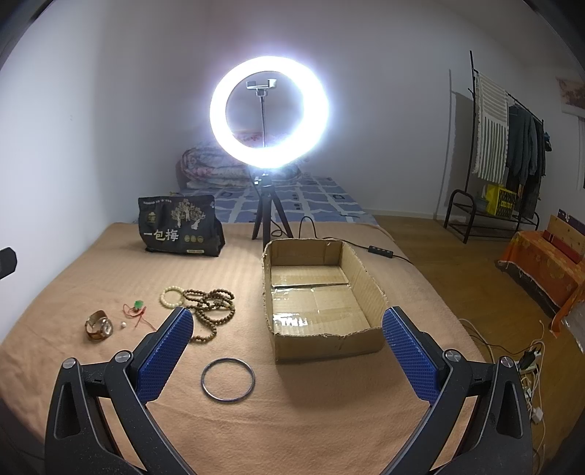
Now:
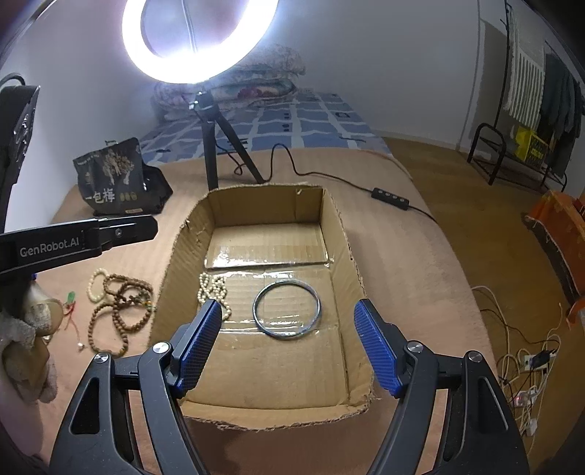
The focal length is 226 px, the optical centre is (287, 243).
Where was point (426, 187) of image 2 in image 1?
[407, 254]
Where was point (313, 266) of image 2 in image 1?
[341, 286]
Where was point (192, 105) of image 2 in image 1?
[256, 182]
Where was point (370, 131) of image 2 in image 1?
[361, 209]
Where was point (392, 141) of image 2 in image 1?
[378, 217]
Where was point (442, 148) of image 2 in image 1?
[421, 219]
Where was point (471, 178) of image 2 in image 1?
[447, 241]
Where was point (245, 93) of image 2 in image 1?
hidden
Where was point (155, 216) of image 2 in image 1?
[216, 258]
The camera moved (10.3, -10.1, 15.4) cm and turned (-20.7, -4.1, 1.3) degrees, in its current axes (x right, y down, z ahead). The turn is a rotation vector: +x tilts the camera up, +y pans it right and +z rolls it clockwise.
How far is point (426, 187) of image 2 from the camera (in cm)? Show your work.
Match in image 1: (407, 254)
Lens distortion: too large to triangulate
Estimated depth: about 98.4 cm
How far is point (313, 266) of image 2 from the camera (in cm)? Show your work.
Match in image 1: (341, 286)
Lens distortion: small
Without the rotation = (341, 286) rotated by (20.7, 4.1, -1.3) degrees = (359, 202)
Disparity in y = 202 - 266 = -64 px
Pixels from centre = 202 - 243 = -41 px
Depth = (focal length * move down - pixels from centre * move ahead) / disparity = (226 * (-10.1) - (-41) * 15.4) / (-64) = (-2282.6 - (-631.4)) / (-64) = -1651.2 / (-64) = 25.8 cm
